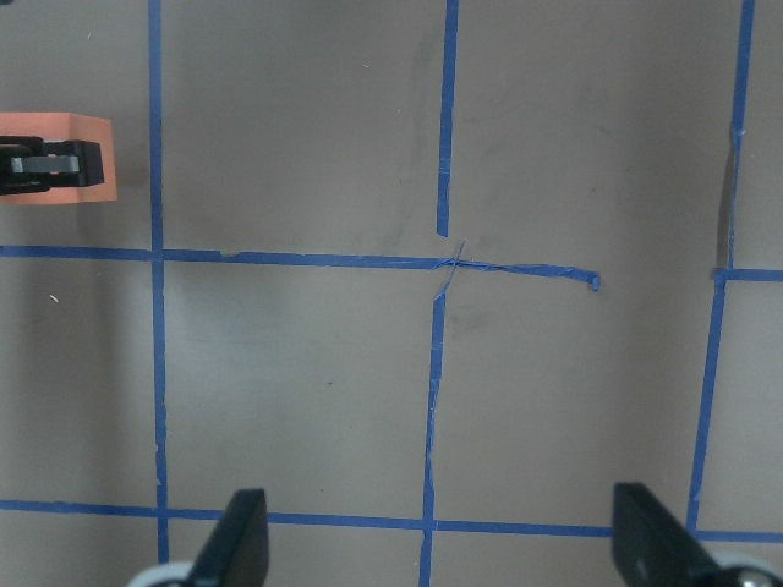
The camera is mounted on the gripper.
Prompt: Tell me the horizontal and vertical moves to align the end effector with the orange block. I need it in mm. Use a full sentence.
Response: The gripper is lined up with the orange block once it moves 238 millimeters left and 146 millimeters up.

Prompt: fingertips to the orange block, forward component along the approach axis only? I need it in mm. Use a full sentence.
Response: The approach depth from the fingertips to the orange block is about 219 millimeters.

